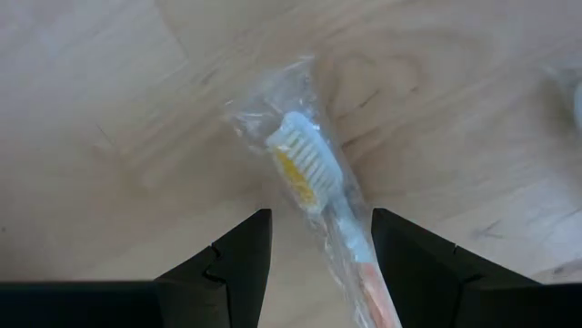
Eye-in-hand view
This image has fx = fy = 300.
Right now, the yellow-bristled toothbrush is 2.3 centimeters from the gripper tips.
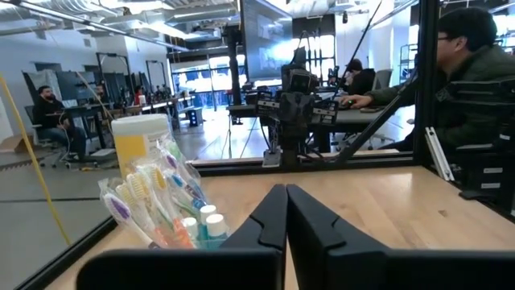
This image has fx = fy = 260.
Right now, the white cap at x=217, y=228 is 23.9 centimeters from the gripper tips.
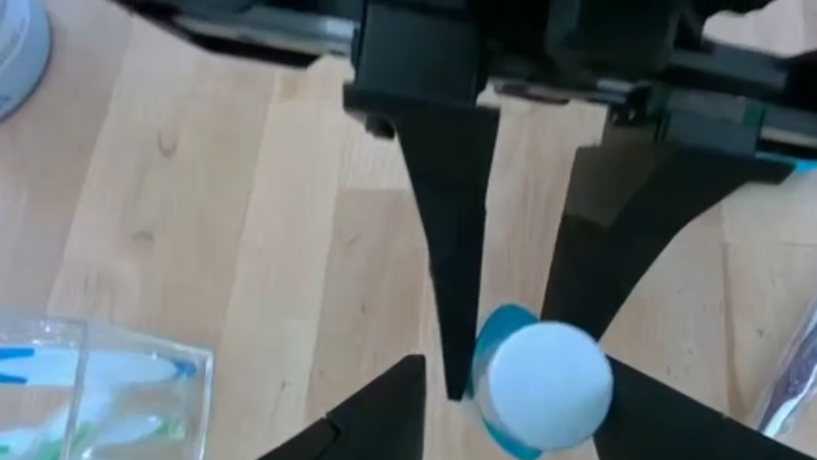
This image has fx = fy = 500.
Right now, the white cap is 2.4 centimeters from the gripper tips.
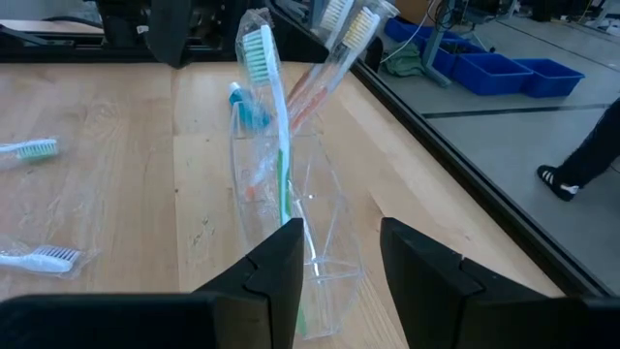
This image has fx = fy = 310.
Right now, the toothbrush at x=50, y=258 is 22.1 centimeters from the gripper tips.
